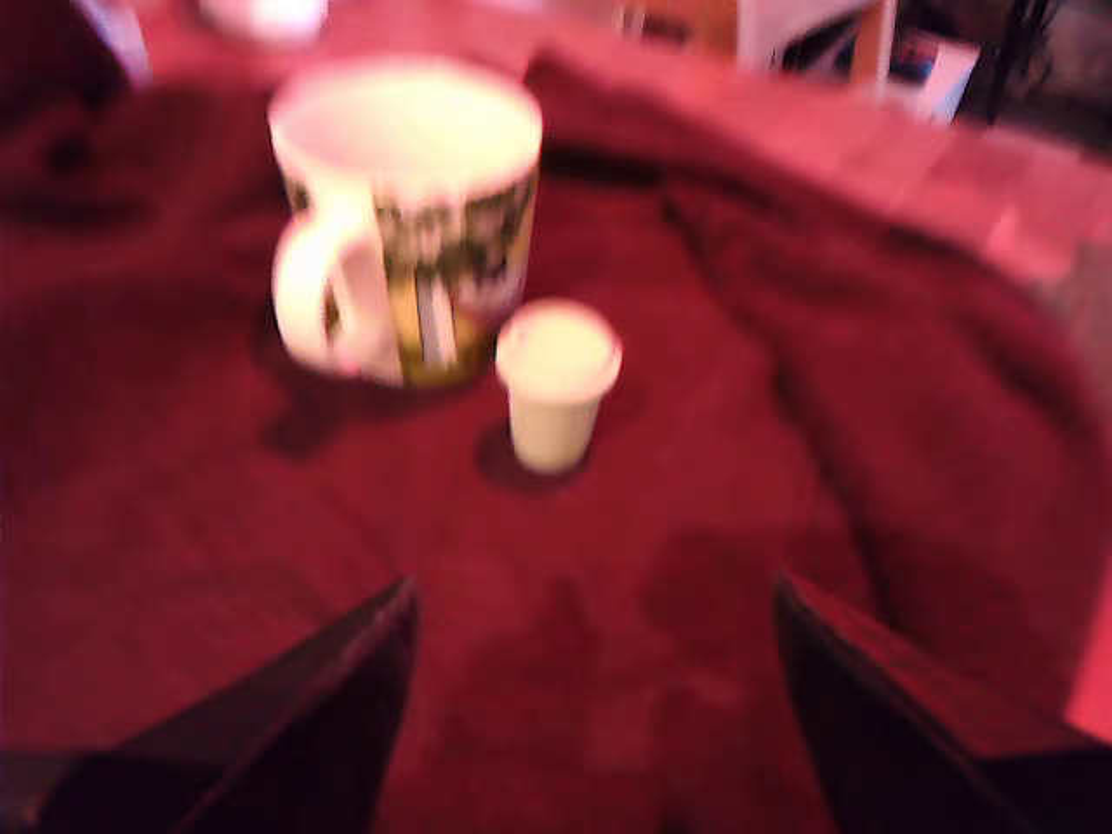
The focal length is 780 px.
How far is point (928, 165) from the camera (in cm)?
45.4
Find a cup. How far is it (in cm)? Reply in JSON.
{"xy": [407, 155], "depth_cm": 28.4}
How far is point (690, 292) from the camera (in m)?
0.320
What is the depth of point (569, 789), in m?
0.174
